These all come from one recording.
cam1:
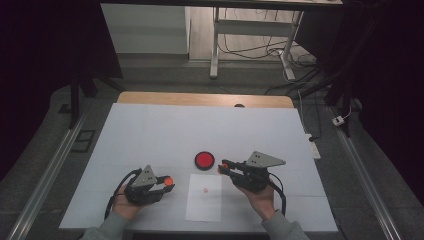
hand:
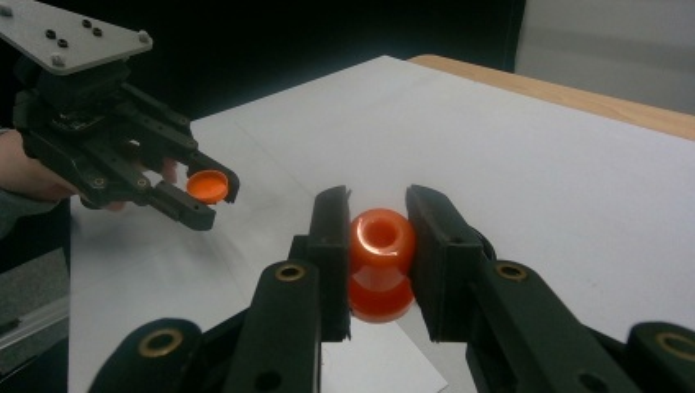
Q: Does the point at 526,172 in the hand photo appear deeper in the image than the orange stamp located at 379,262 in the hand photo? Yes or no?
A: yes
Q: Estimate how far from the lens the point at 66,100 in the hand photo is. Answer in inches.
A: I'd say 7.7 inches.
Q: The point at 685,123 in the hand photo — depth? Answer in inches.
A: 14.6 inches from the camera.
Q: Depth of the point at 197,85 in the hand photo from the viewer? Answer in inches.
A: Close to 23.9 inches.
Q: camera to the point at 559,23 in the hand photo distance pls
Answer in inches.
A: I'd say 57.8 inches.
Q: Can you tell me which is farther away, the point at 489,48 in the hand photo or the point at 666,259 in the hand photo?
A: The point at 489,48 in the hand photo, by depth.
